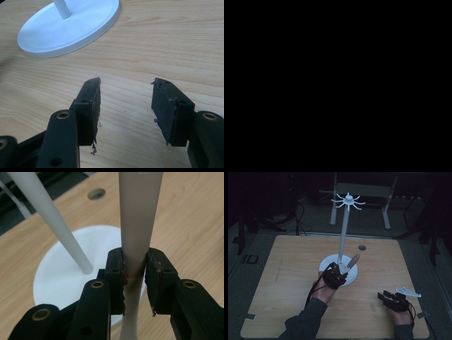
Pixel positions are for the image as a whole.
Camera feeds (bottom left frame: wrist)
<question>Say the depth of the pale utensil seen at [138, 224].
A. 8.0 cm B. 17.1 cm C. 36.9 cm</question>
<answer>A</answer>
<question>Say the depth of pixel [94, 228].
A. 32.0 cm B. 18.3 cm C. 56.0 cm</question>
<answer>A</answer>
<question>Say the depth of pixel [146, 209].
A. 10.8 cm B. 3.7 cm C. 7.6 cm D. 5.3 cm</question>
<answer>C</answer>
